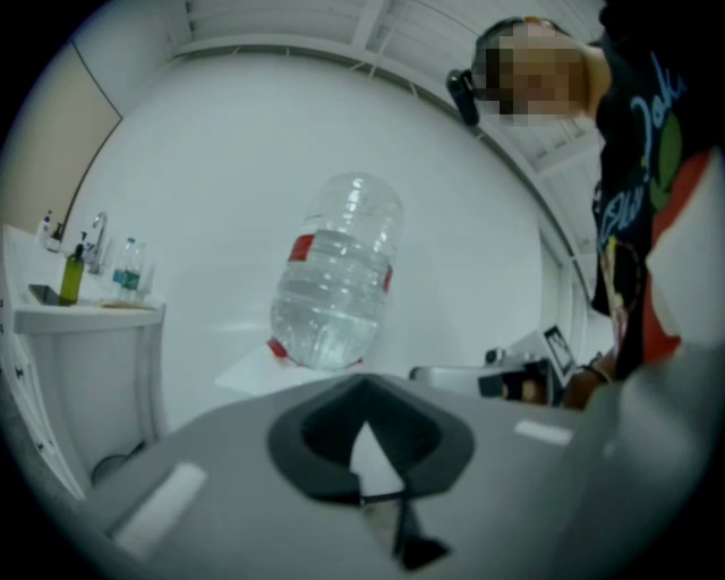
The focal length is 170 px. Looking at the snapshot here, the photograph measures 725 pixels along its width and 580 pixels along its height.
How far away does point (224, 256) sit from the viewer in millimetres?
484

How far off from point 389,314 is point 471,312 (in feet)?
1.510

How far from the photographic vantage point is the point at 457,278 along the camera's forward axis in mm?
755

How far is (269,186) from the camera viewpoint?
54.7cm

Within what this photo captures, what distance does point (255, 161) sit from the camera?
1.754ft

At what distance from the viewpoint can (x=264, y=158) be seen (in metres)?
0.546

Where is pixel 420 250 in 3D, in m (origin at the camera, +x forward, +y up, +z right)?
(0.705, 0.164, 0.240)

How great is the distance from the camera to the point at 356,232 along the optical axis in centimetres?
31.8

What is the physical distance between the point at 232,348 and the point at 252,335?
0.263 ft

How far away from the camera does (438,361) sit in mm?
685

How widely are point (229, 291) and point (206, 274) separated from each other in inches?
4.27

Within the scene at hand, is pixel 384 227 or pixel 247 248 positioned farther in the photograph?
pixel 247 248

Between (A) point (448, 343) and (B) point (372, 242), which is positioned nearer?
(B) point (372, 242)

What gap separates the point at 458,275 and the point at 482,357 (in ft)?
1.521

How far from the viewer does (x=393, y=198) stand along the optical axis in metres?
0.373

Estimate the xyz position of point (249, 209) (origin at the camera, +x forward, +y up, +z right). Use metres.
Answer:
(0.520, 0.292, -0.418)

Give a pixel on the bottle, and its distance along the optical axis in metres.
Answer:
(337, 276), 0.302 metres

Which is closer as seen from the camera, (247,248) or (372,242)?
(372,242)
